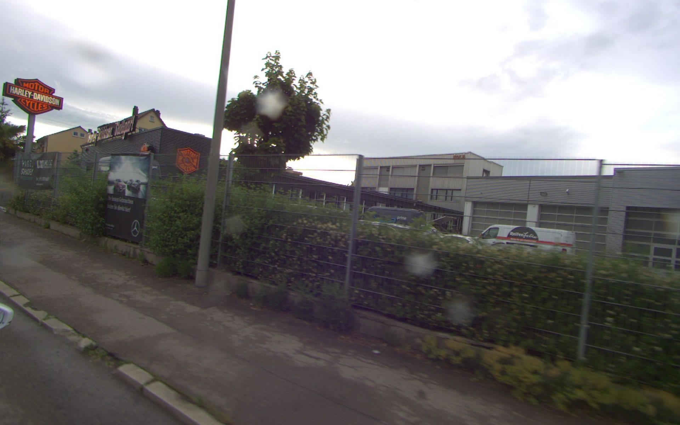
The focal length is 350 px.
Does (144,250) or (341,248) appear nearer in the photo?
(341,248)

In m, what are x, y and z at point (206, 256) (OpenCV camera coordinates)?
(-2.16, 0.53, 5.58)

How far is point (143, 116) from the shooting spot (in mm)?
43900

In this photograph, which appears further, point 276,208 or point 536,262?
point 276,208

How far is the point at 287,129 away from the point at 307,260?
466cm

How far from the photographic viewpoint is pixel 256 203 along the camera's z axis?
18.3 ft

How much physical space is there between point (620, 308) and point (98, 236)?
9522 mm

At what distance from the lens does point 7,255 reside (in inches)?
245

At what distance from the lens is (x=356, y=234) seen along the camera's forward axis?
4.52 metres

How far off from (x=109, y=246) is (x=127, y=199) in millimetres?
1079

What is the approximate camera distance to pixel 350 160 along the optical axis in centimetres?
454

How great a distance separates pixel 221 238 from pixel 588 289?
5.04 metres

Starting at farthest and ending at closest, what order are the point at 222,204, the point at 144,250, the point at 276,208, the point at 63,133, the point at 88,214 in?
the point at 63,133 > the point at 88,214 > the point at 144,250 > the point at 222,204 > the point at 276,208

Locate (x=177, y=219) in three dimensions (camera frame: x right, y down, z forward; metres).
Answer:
(-2.88, -0.04, 6.16)

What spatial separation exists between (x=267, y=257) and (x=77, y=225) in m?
6.27

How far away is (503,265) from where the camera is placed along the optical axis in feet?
12.4

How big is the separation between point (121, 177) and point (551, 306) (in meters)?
8.44

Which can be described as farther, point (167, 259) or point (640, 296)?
point (167, 259)

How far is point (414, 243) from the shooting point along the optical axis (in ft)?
13.8

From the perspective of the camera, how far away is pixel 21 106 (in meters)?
14.4

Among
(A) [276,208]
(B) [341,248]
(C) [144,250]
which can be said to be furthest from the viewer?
(C) [144,250]

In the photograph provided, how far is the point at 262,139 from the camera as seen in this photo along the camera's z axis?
8.81 metres

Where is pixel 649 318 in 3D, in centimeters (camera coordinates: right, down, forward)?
(262, 79, 298)
